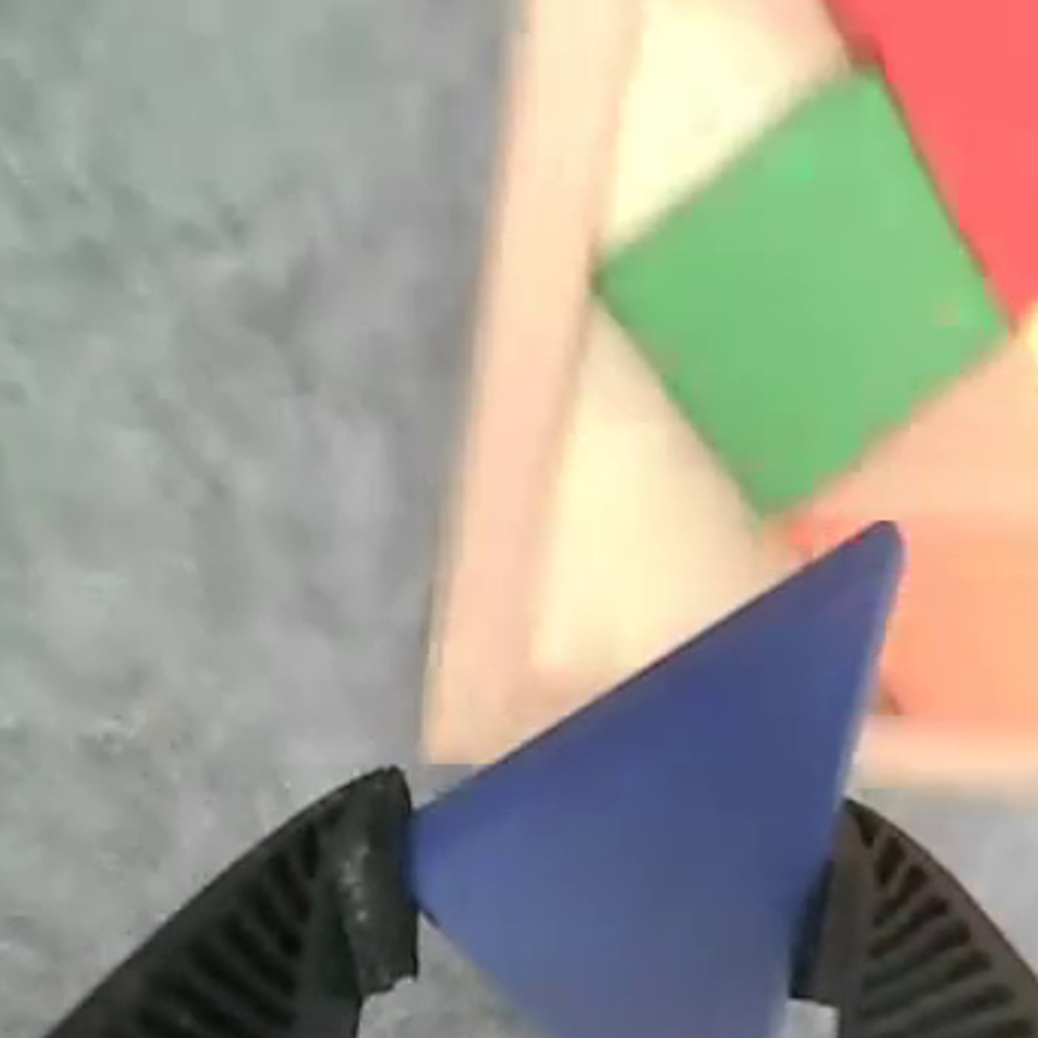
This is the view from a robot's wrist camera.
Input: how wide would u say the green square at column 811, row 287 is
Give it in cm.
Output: approximately 3.7 cm
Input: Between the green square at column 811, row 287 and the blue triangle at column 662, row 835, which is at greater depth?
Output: the green square
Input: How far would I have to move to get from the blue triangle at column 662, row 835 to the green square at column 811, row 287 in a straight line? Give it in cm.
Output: approximately 6.8 cm
